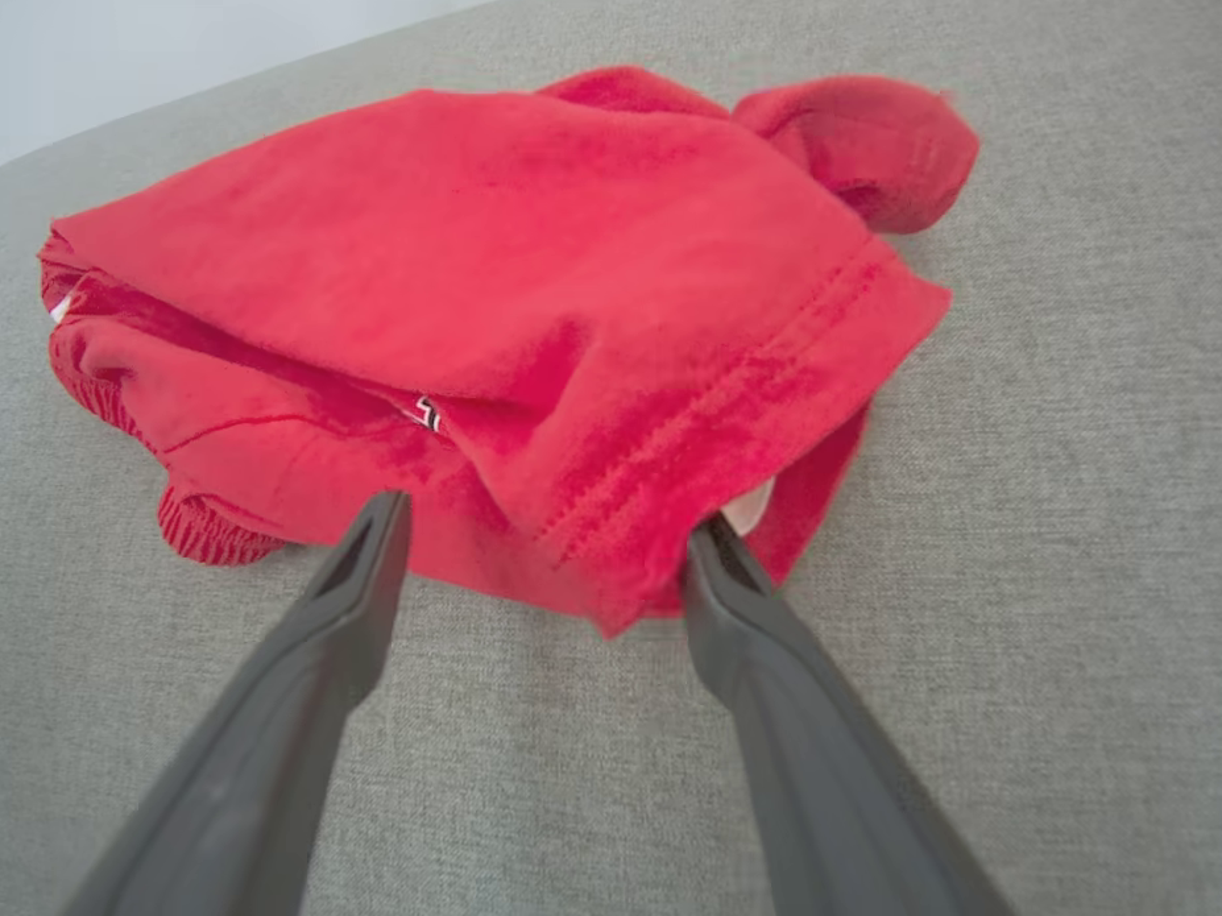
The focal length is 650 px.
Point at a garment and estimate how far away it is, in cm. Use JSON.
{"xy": [545, 307], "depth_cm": 13.3}
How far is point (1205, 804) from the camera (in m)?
0.113
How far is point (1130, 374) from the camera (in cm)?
14.4
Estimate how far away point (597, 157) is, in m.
0.149
